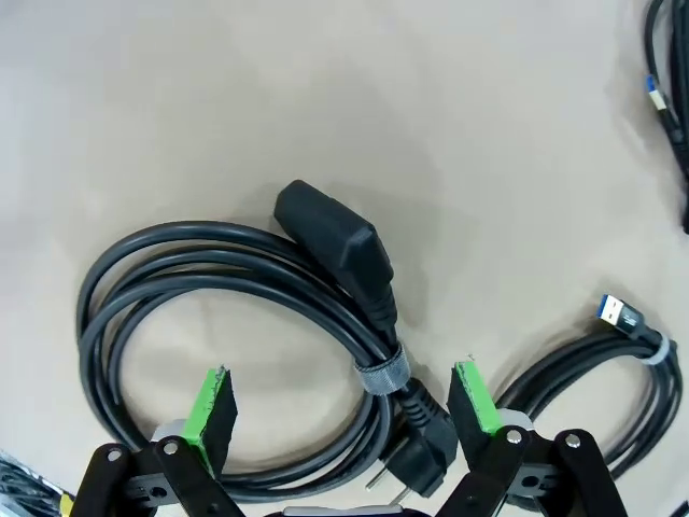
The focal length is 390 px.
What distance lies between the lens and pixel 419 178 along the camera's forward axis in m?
0.141

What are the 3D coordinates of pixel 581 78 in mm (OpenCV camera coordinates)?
(101, -79, 130)

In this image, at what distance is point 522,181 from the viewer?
5.68 inches

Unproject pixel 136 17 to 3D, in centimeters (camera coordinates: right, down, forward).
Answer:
(-7.8, -9.3, 11.0)

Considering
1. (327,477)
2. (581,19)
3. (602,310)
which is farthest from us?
(327,477)

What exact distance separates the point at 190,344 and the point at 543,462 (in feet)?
0.465

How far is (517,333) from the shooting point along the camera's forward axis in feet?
0.556

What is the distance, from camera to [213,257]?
0.134 meters

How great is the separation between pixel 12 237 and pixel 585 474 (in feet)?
0.762

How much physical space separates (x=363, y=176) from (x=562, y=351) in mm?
127

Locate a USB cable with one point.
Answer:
(603, 367)

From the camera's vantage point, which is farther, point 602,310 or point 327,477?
point 327,477

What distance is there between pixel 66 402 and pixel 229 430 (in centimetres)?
12.3

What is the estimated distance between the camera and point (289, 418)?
17.6 centimetres

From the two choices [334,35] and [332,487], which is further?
[332,487]

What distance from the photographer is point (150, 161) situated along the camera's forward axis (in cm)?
13.1

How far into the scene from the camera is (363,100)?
130 mm

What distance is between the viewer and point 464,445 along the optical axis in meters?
0.115
